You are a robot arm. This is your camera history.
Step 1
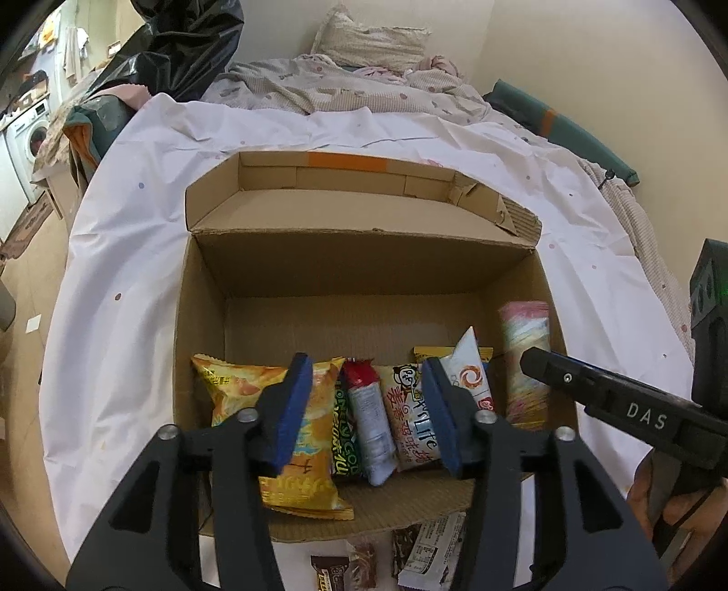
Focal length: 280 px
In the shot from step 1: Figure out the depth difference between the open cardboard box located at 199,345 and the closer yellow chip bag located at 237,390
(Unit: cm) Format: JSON {"estimate_cm": 3.4}
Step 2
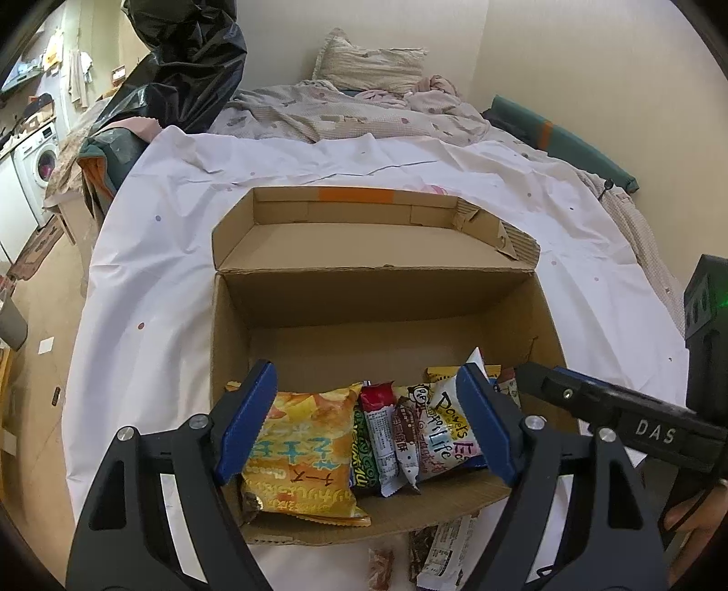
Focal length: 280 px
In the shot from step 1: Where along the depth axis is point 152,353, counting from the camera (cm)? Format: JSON {"estimate_cm": 21.8}
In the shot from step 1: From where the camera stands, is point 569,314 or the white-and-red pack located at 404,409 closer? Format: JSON {"estimate": "white-and-red pack located at 404,409"}
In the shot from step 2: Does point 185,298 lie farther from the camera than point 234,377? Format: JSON {"estimate": true}
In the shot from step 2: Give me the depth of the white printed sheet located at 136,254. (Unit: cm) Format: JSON {"estimate_cm": 28.3}
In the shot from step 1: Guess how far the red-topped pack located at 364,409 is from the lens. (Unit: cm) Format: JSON {"estimate_cm": 20.0}
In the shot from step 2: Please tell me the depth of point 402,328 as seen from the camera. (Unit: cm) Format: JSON {"estimate_cm": 29.9}
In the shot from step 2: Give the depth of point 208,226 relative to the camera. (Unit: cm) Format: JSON {"estimate_cm": 39.1}
